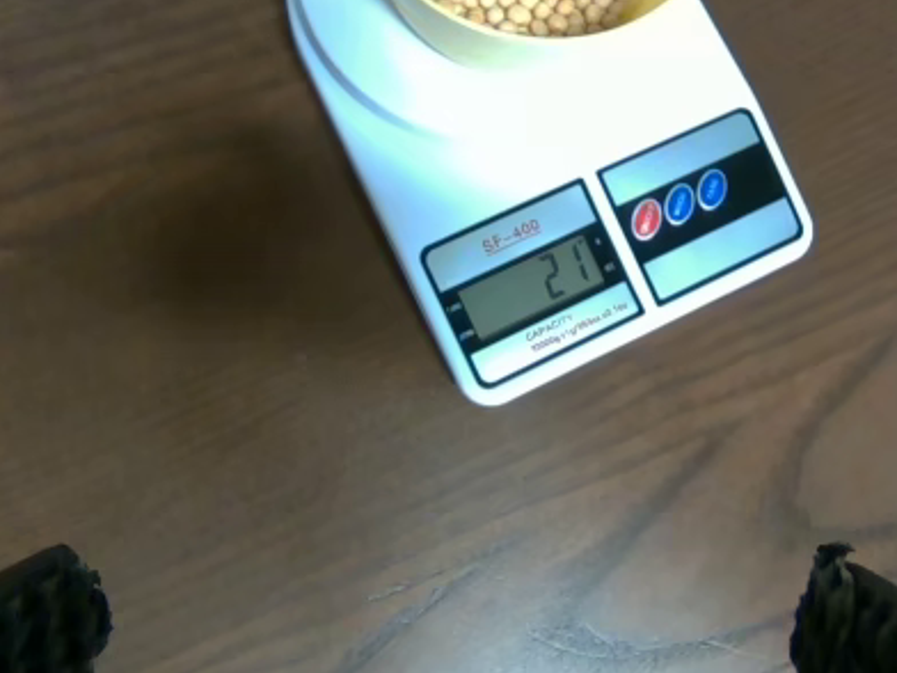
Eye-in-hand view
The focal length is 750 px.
Query: What is the forward (approach-axis) distance from the jaw tips to the scale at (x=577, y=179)? Roughly is fine.
Result: 20 cm
Query: What is the forward (approach-axis) distance from the jaw tips to the display at (x=541, y=282)? Roughly is fine.
Result: 18 cm
Query: The scale — how much sideways and how much up or down to line up? Roughly is fine.
Result: 4 cm right, 0 cm up
Query: How far left or right of the fingertips is the display at (x=541, y=282)? Roughly is fine.
Result: 3 cm right
